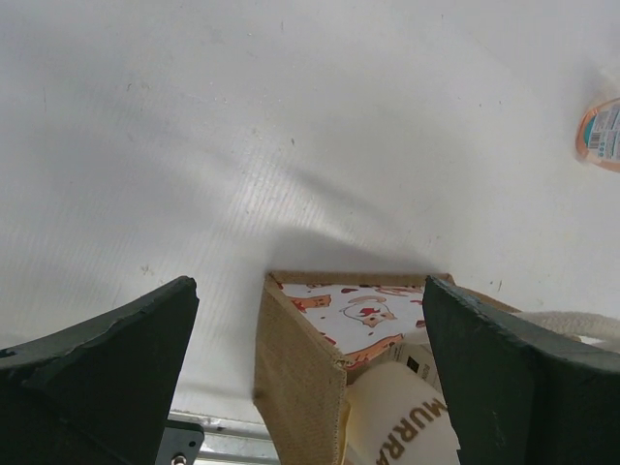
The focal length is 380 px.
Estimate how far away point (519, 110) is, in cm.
41.3
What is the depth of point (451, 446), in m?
0.210
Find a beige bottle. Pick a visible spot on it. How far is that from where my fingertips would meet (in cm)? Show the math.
Where the fingertips would meet: at (310, 282), depth ≈ 14.9 cm
Beige bottle: at (597, 140), depth ≈ 42.3 cm
Ahead = object depth - fingertip depth = 42.3 - 14.9 = 27.4 cm
Right of the fingertips ≈ 32.3 cm
Down from the fingertips ≈ -12.5 cm
Straight-line distance = sqrt(ahead^2 + right^2 + down^2) = sqrt(27.4^2 + 32.3^2 + (-12.5)^2) = 44.2 cm
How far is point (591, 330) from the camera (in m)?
0.164
